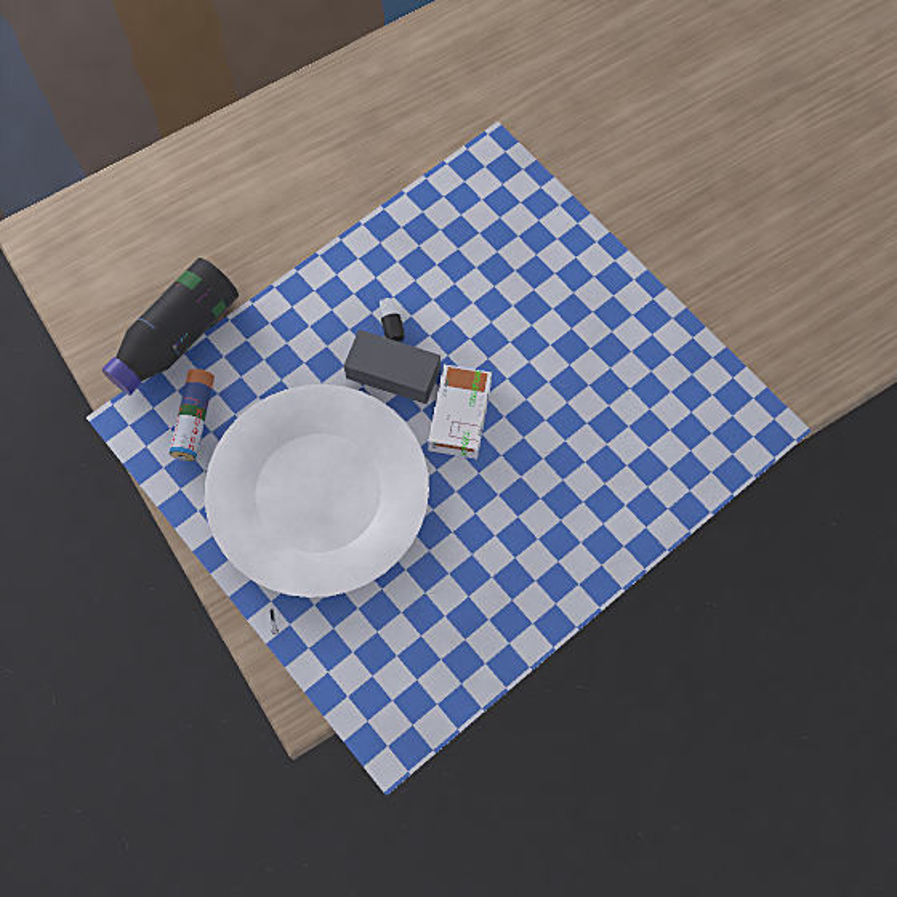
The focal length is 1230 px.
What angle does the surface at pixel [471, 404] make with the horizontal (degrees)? 0 deg.
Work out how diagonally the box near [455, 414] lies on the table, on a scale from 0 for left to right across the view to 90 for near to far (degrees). 80 deg.
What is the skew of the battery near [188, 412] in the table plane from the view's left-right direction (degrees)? 82 deg.
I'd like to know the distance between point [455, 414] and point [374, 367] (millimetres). 74 millimetres.
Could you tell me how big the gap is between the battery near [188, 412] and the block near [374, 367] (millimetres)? 103 millimetres.
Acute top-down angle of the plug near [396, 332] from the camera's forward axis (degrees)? 13 deg.
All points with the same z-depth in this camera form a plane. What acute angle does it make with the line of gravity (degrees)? 70 deg.
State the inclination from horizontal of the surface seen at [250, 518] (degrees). 24 deg.
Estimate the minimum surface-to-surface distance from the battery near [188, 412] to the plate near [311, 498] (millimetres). 14 millimetres.
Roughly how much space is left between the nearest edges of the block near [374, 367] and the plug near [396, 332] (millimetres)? 5 millimetres.
